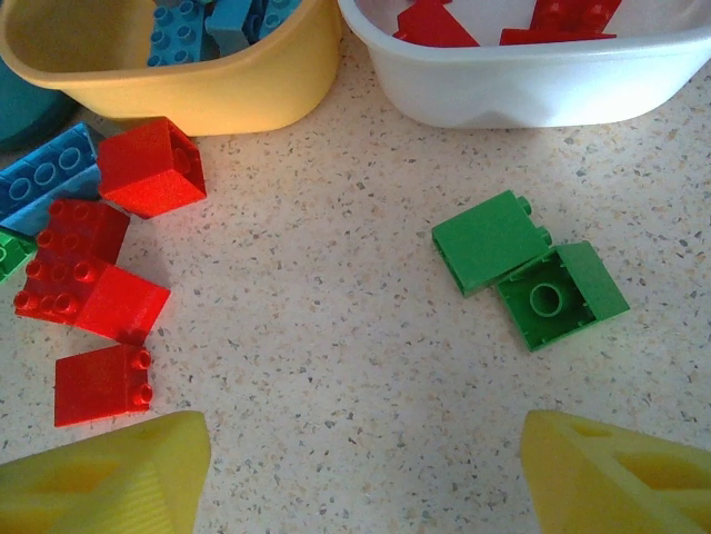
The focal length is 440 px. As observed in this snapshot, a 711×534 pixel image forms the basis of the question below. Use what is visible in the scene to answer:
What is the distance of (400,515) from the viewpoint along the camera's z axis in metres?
0.175

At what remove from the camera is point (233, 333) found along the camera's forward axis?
0.688 feet

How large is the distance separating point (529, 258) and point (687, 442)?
0.294 feet

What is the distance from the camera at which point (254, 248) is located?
220 mm

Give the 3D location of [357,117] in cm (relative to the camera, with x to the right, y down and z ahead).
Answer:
(0.0, -8.1, 22.9)

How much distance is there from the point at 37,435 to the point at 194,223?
13.1 centimetres

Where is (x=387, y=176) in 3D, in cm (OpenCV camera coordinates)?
(1.5, -4.7, 21.6)

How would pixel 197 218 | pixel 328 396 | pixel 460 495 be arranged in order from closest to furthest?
pixel 460 495 < pixel 328 396 < pixel 197 218

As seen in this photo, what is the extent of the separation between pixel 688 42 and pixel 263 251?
0.602 ft

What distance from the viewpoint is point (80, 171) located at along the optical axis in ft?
0.755

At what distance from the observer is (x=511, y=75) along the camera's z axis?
6.24 inches

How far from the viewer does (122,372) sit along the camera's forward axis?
19.8 centimetres

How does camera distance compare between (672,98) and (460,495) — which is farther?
(672,98)

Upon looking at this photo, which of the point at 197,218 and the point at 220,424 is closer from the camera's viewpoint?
the point at 220,424

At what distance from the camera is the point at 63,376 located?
0.204m

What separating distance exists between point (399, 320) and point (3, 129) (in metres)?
0.240

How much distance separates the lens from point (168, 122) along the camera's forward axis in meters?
0.213
